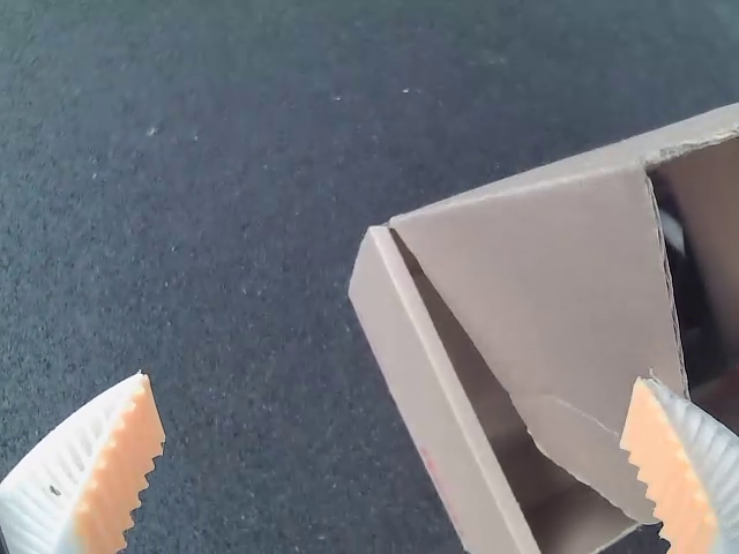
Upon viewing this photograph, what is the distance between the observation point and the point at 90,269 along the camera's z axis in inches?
10.39

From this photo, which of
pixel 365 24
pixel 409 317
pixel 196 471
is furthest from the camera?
pixel 365 24

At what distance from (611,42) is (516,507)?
0.298 m

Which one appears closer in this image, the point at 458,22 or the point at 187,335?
the point at 187,335

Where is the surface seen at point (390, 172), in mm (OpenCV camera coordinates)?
(-4, -55, 301)

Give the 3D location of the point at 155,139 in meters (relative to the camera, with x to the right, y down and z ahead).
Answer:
(-0.120, -0.074, 0.286)

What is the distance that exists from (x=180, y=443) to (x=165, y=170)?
0.128 meters

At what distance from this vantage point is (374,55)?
31.8cm

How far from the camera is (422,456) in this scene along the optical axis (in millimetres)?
265

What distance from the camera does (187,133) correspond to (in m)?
0.289

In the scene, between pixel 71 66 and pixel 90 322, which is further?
pixel 71 66

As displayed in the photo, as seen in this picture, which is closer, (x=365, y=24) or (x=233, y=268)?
(x=233, y=268)

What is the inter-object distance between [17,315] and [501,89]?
0.276 m

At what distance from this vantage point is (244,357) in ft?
0.874

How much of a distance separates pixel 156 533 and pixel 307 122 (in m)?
0.207

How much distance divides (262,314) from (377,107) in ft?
0.389

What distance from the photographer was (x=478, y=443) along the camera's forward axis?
18.4 cm

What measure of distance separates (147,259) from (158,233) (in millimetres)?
13

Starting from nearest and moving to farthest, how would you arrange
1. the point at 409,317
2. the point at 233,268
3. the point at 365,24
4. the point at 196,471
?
the point at 409,317 < the point at 196,471 < the point at 233,268 < the point at 365,24

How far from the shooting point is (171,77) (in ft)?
0.972

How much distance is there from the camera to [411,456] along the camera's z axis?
267mm

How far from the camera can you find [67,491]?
88 millimetres

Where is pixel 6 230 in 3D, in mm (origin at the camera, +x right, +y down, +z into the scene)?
(-197, -29, 260)
